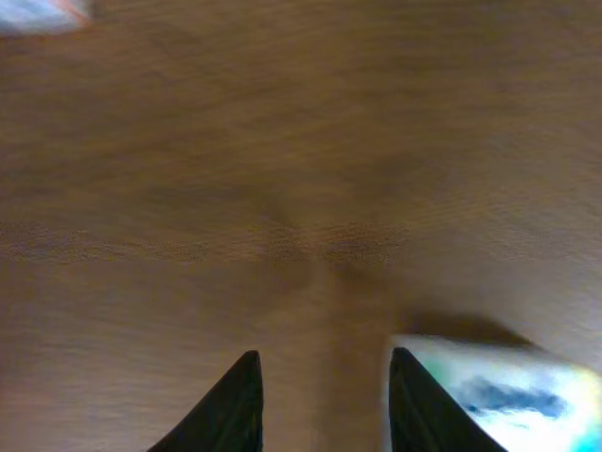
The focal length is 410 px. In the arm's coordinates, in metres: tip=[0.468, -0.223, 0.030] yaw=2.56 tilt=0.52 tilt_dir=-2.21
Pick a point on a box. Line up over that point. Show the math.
Box: pixel (517, 396)
Going straight down, the gripper lands at: (322, 340)
Offset right in the picture: about 0.063 m
Offset up in the picture: about -0.018 m
Picture right, in the arm's axes = (cos(yaw), sin(yaw)) = (cos(2.56), sin(2.56)) = (-0.836, 0.549)
Picture up, in the arm's axes = (-sin(yaw), cos(yaw)) = (-0.549, -0.836)
Move = offset right * picture right + offset up * picture up = 0.063 * (-0.836, 0.549) + (-0.018) * (-0.549, -0.836) = (-0.043, 0.050) m
Goal = tip + move = (0.468, -0.223) + (-0.043, 0.050) = (0.425, -0.173) m
Distance to move = sqrt((-0.043)^2 + 0.050^2) = 0.066 m
Lined up before the move (within 0.02 m)? 0.066 >= 0.02, so no
